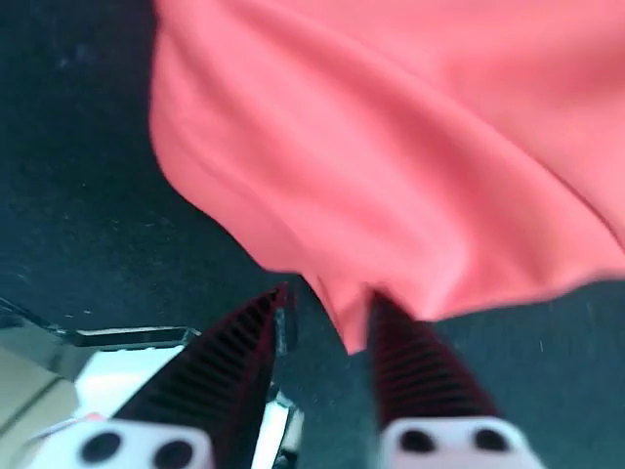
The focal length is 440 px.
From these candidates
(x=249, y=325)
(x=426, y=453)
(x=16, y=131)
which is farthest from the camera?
(x=16, y=131)

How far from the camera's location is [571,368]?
0.553 feet

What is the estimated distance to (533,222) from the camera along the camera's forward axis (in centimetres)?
12.2

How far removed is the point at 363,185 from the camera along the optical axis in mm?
123

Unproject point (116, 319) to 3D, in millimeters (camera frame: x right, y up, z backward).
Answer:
(-86, -41, -200)

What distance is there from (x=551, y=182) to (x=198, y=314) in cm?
14.0

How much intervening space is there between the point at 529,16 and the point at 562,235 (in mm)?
58

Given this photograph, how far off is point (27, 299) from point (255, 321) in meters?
0.143

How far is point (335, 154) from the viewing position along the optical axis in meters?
0.121

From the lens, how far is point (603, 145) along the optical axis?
0.381 ft

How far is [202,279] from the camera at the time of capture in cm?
17.6

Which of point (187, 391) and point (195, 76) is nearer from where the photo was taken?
point (187, 391)

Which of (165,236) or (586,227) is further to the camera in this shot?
(165,236)

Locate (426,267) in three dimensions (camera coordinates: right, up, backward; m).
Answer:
(0.035, -0.011, -0.131)

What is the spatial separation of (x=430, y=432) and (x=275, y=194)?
75mm

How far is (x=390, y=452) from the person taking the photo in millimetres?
74

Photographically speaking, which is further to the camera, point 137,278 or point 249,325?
point 137,278

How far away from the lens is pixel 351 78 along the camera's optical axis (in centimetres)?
11.7

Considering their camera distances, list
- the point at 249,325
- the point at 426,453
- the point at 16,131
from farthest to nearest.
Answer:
the point at 16,131
the point at 249,325
the point at 426,453

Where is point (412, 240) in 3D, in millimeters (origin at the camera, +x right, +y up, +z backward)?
(30, -4, -129)

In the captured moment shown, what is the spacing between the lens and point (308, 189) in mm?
126

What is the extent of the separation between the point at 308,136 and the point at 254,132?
1.5cm

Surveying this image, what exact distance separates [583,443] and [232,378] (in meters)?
0.184
